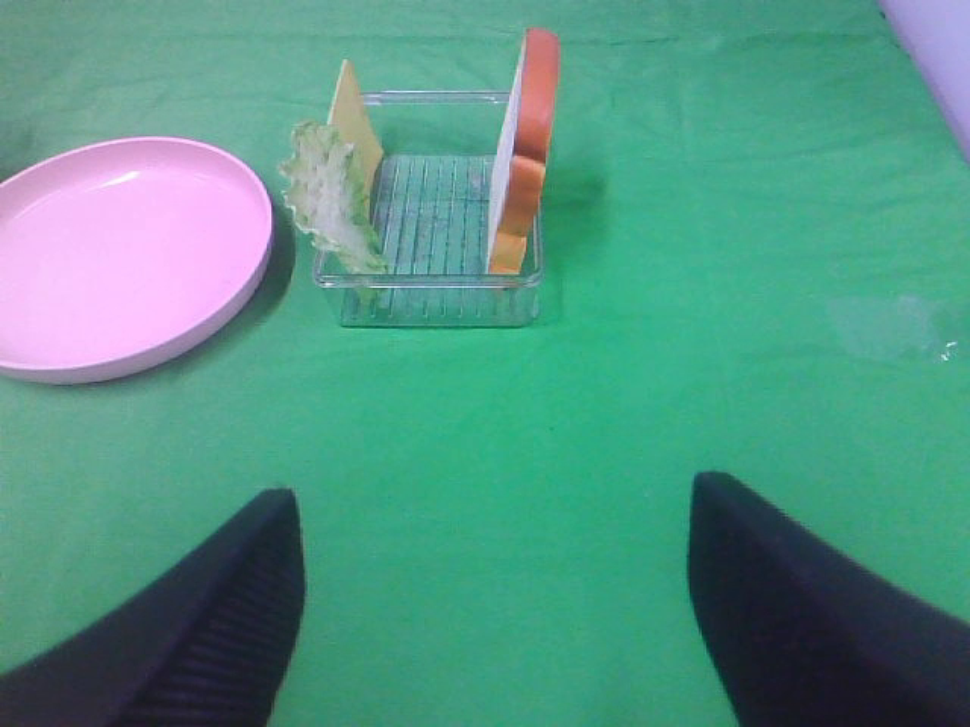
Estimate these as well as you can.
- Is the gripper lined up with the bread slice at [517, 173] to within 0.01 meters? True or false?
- false
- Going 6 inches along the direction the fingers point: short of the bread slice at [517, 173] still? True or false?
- true
